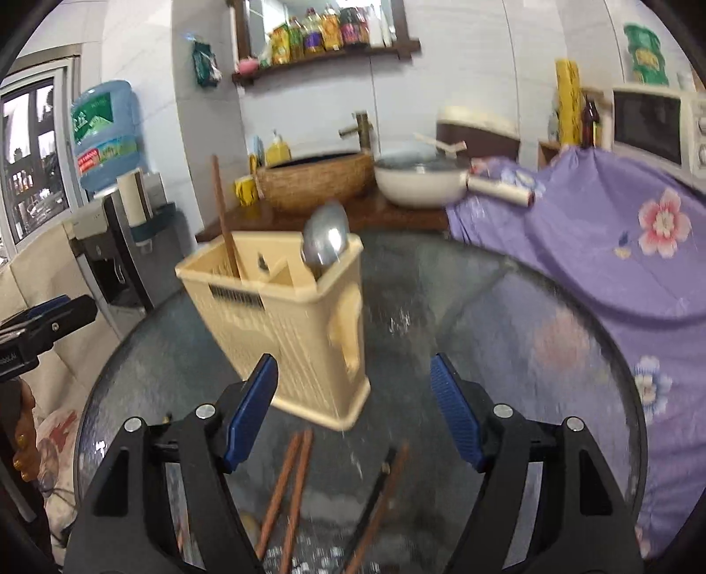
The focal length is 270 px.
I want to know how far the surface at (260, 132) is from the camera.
101.9 cm
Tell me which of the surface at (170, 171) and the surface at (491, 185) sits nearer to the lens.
The surface at (491, 185)
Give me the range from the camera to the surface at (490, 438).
6.2 cm
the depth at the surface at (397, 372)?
28.1 cm
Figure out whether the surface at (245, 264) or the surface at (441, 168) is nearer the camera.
The surface at (245, 264)
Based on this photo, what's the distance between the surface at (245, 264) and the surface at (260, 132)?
106.1 cm
